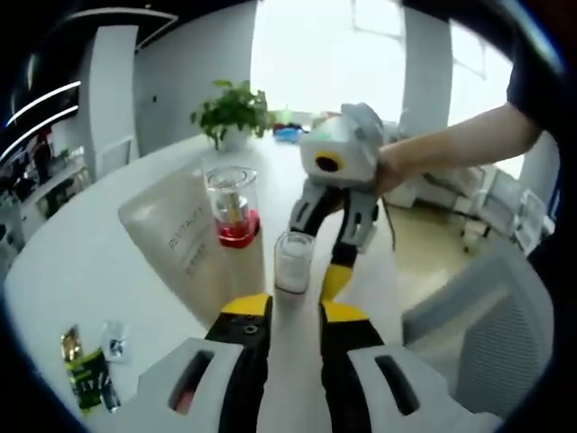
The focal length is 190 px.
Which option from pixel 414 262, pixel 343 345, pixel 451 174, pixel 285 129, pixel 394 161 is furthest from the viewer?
pixel 451 174

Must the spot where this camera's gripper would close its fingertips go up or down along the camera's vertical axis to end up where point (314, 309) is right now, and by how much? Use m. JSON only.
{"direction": "down", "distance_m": 0.066}

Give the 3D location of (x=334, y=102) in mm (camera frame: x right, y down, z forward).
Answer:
(472, -1303, 1894)

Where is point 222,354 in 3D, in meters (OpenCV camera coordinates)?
(-0.025, 0.049, 0.052)

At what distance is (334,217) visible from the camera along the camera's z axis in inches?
15.32

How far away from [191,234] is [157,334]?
0.190m

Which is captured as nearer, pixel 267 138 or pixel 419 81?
pixel 267 138

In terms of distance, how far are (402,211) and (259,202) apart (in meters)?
2.176

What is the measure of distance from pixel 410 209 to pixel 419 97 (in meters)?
1.412

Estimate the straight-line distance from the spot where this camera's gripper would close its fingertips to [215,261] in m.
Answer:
0.053

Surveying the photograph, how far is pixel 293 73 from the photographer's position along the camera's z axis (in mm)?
1783

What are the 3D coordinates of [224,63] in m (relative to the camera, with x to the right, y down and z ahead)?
(-0.880, -1.968, 1.781)

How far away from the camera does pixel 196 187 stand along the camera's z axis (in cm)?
9.4

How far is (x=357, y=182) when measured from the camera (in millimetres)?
187

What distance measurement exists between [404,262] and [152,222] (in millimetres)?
1725

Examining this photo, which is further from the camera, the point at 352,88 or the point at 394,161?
the point at 352,88

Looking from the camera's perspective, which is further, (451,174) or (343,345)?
(451,174)

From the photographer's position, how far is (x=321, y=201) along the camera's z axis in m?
0.212

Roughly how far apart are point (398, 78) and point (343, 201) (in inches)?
91.00

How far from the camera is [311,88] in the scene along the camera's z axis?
1.854 m

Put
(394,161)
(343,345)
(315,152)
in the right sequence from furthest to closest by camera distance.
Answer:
(394,161), (315,152), (343,345)

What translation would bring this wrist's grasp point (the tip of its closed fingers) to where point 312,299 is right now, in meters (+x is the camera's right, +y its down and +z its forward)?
(0.028, 0.057, 0.106)

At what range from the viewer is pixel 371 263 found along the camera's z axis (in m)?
0.284

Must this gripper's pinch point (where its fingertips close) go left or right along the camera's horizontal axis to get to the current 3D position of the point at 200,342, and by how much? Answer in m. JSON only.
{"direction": "left", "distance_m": 0.033}

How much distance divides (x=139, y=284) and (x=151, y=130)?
3.510m

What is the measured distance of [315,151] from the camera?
0.167 meters

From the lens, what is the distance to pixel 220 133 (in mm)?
735
